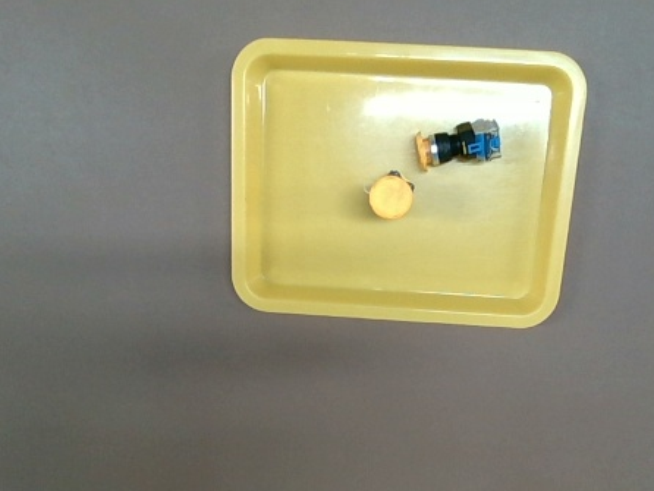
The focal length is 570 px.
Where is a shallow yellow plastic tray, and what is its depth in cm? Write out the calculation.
Pixel: (329, 113)
Endpoints: (231, 174), (573, 191)
Size in the image = √((573 − 231)² + (191 − 174)²) = 342 px
True size ≈ 33.2 cm
Distance = focal length × true size / size in the image = 570 × 33.2 / 342 = 55.3 cm
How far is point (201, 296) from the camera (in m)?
0.61
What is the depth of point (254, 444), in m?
0.65
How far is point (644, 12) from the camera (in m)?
0.52
